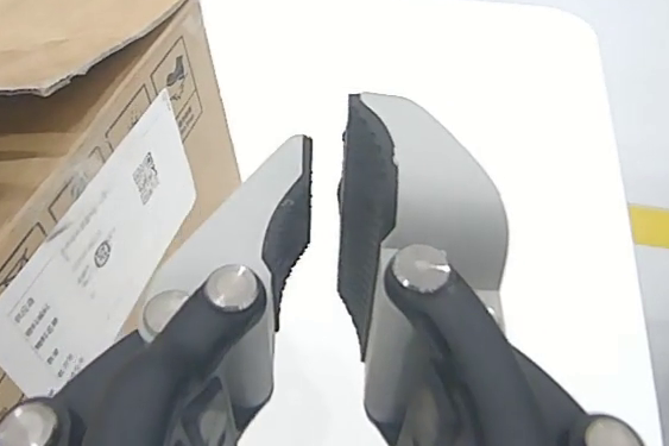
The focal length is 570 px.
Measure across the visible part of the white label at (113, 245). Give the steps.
Actual span ~ 11.8 cm
Edge pixels: (11, 377), (185, 154)
Apparent span = sqrt((185 - 11)**2 + (377 - 154)**2) = 283 px
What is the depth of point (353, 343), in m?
0.317
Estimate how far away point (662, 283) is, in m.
0.995
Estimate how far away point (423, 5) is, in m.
0.557
